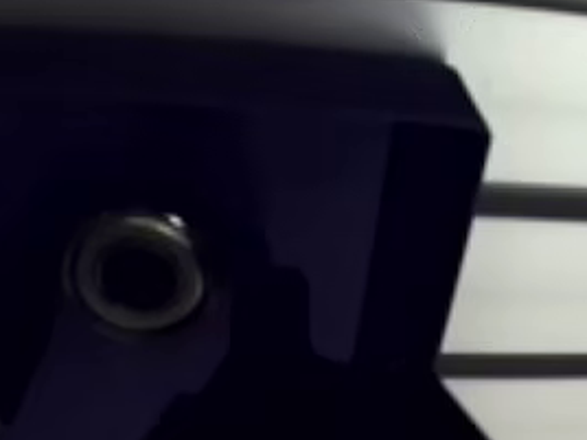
From the viewpoint of this photo, point (524,3) is 165 millimeters away.
The segment joining point (524,3) and point (77,355) has a length of 131 millimeters.
For point (509,432) versus point (209,314), closer to the camera is point (209,314).
Relative to the camera, point (77,355) sits at a depth of 199 millimeters.
Measured in 3D, the distance from point (585,241) to point (493,224) is 25 millimeters.
